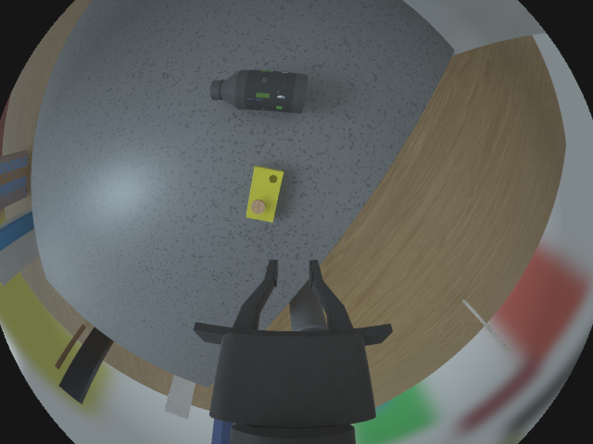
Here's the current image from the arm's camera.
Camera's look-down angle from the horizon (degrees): 68
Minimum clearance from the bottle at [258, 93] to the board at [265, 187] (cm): 8
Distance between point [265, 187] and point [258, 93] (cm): 13
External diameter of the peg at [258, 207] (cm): 2
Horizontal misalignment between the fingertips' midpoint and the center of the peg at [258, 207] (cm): 4
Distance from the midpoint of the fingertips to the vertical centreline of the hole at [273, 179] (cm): 4
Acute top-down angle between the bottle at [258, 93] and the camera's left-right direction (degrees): 6
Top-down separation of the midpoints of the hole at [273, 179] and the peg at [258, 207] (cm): 5
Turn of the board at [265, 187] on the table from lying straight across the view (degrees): 77
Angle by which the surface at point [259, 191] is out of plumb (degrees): 90
